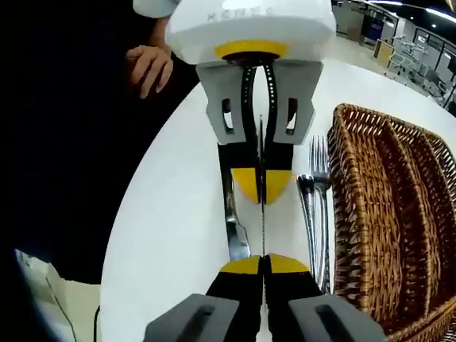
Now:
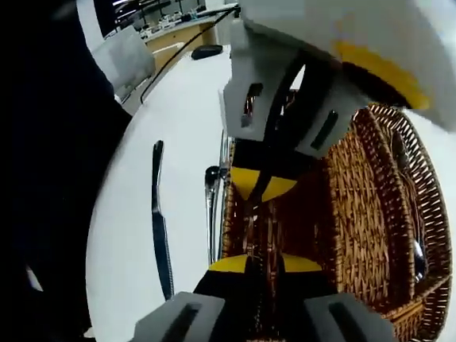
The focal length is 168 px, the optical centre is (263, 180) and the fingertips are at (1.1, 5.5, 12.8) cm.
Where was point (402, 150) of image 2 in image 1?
[440, 173]
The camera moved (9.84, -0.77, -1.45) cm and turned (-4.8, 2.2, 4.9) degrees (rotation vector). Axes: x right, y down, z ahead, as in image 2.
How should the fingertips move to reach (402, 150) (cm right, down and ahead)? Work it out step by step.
Match in image 1: (440, 173)
Lens distortion: too large to triangulate
Depth: about 18.3 cm
Right of the camera: about 20.7 cm
Down from the camera: about -4.4 cm
From the fingertips = (right, down, depth) - fingertips = (20.7, -4.4, 18.3) - (1.1, 5.5, 12.8) = (19.6, -9.9, 5.5) cm
Is that point where the fingertips would close? no
